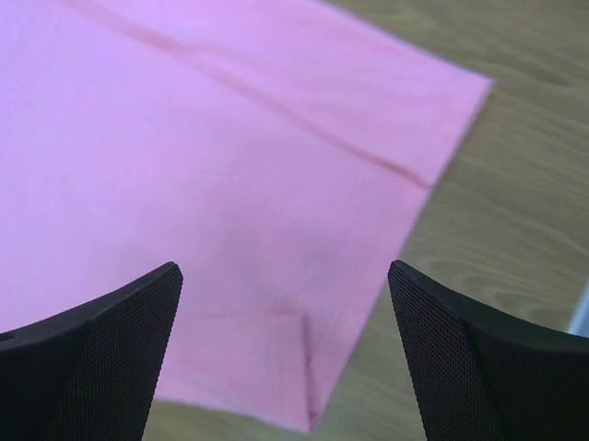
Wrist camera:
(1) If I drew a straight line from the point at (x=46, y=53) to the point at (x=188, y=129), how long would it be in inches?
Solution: 5 inches
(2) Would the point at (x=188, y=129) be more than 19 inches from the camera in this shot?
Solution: No
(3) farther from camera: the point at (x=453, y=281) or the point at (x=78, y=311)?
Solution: The point at (x=453, y=281)
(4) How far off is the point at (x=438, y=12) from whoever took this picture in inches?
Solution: 11 inches
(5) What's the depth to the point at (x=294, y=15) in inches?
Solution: 10 inches
